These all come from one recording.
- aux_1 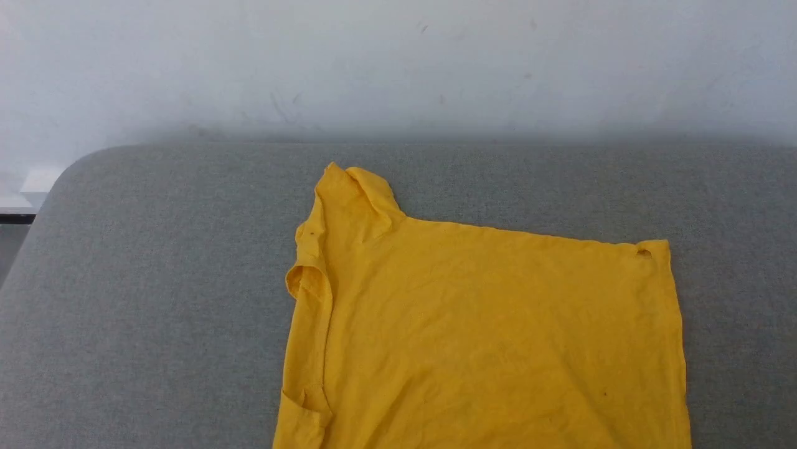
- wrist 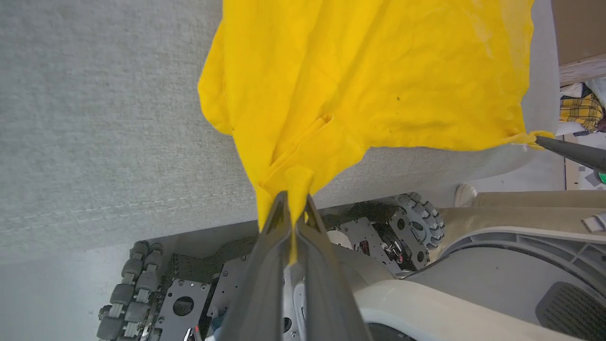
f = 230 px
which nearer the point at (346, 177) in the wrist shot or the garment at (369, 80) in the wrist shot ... the garment at (369, 80) in the wrist shot
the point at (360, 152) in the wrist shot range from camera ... 17 centimetres
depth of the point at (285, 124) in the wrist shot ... 14 centimetres
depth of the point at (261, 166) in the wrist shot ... 13 centimetres
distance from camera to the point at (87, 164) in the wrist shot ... 11 centimetres
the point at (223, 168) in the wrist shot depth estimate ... 14 centimetres
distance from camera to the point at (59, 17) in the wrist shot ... 9 centimetres
